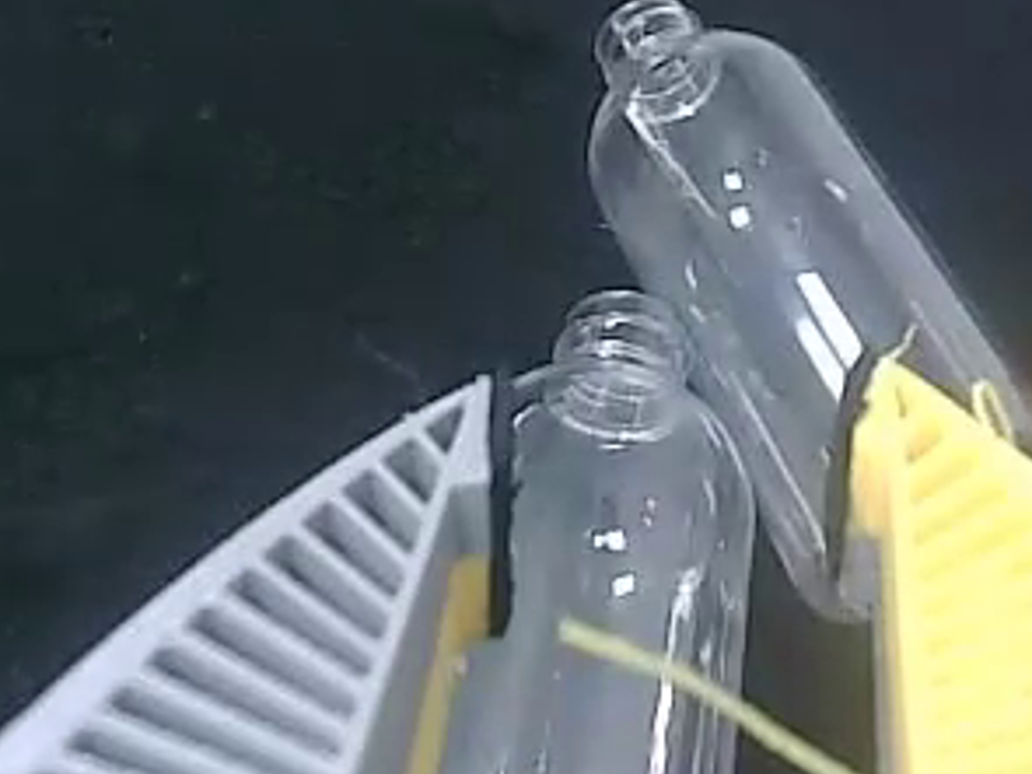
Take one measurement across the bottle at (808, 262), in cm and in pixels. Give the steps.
Actual span ≈ 3.6 cm
Edges: (693, 344), (893, 203)
Apparent span = √((893 − 693)² + (344 − 203)²) = 245 px
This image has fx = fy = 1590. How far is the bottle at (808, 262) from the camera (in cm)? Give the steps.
Distance = focal length × actual span / apparent span = 1590 × 3.6 / 245 = 23.4 cm
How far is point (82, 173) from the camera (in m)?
0.267
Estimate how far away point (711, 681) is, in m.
0.212
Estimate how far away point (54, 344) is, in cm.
24.1
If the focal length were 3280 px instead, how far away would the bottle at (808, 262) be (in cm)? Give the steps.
Distance = focal length × actual span / apparent span = 3280 × 3.6 / 245 = 48.2 cm
